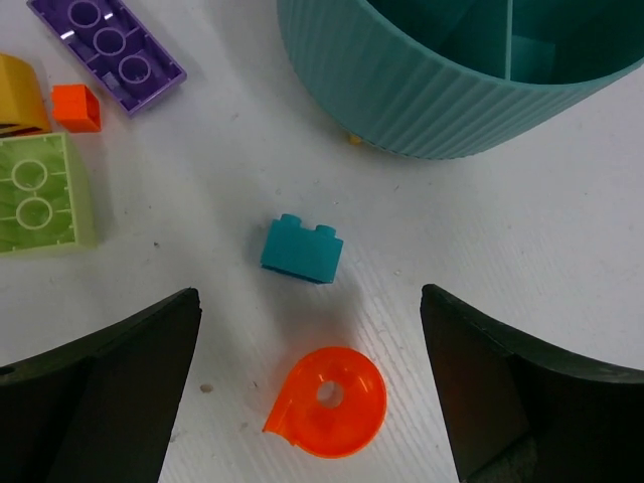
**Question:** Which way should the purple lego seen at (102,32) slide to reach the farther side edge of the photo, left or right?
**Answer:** Right.

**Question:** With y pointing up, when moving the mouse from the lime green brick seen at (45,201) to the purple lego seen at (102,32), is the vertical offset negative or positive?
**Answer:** Positive.

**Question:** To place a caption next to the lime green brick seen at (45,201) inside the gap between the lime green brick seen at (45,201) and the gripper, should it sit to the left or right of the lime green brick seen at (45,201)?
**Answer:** Right.

